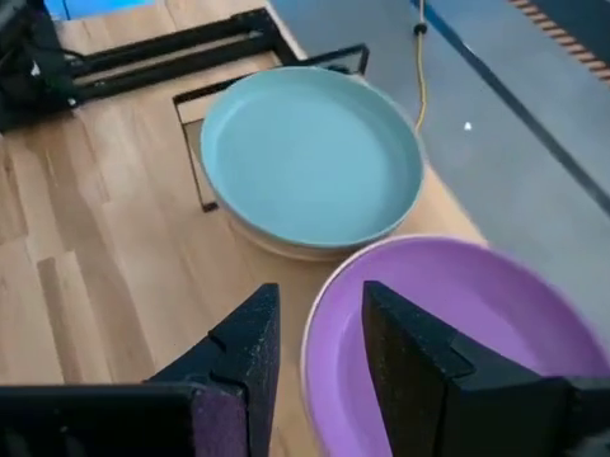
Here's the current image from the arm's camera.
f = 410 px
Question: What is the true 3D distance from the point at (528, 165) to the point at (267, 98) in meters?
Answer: 1.66m.

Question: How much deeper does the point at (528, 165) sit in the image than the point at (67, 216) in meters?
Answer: 1.24m.

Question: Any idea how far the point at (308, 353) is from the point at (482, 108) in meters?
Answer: 1.88m.

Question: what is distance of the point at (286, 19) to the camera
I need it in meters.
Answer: 2.03m.

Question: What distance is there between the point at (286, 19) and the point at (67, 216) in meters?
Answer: 1.85m.

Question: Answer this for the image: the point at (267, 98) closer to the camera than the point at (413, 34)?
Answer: Yes.

